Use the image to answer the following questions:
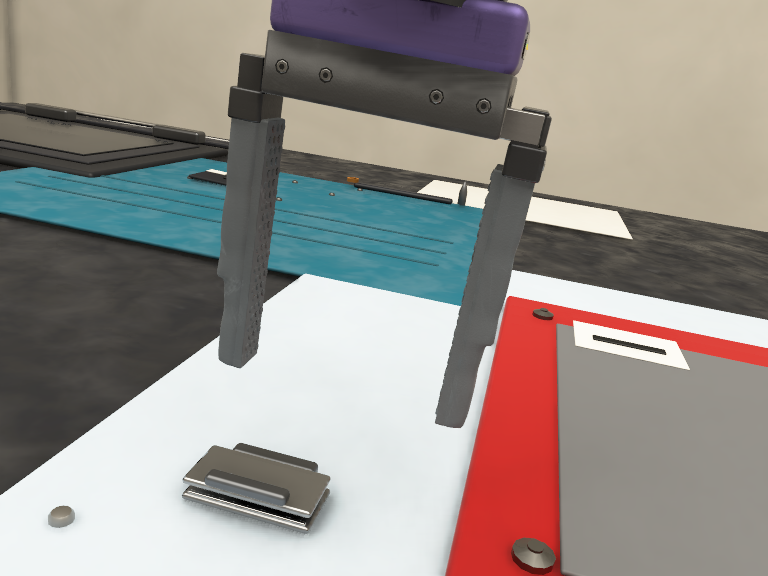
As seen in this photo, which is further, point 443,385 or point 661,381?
point 661,381

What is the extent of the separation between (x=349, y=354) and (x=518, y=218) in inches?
8.28

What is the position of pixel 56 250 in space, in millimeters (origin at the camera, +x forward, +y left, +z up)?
(538, 274, 31)

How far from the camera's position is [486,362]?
0.422 metres

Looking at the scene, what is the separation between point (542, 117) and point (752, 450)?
23.8 cm

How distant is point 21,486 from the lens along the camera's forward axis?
25.1 cm

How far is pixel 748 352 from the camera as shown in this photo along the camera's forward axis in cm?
48.5

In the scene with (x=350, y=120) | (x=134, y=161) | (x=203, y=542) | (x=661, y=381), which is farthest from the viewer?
(x=350, y=120)

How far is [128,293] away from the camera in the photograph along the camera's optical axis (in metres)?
0.470

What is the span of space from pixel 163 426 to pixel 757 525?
0.267 metres

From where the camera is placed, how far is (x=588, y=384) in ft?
1.266

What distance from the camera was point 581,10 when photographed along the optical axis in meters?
1.598

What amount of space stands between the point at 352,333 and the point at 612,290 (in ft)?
1.008

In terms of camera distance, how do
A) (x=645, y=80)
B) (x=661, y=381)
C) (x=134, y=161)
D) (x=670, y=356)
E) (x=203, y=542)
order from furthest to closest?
(x=645, y=80)
(x=134, y=161)
(x=670, y=356)
(x=661, y=381)
(x=203, y=542)

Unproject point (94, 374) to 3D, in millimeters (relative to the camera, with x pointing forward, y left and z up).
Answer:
(353, 159, -48)

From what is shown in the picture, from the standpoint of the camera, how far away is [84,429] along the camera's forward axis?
30.4cm

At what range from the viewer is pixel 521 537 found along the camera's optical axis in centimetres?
25.0

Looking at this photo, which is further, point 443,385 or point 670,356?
point 670,356

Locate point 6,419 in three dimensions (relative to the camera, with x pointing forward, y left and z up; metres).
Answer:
(0.303, 0.178, -0.062)

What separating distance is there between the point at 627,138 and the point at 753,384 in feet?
4.491

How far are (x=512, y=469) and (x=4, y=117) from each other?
1.102 m

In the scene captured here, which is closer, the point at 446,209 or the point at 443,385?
the point at 443,385

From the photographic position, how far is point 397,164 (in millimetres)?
1820
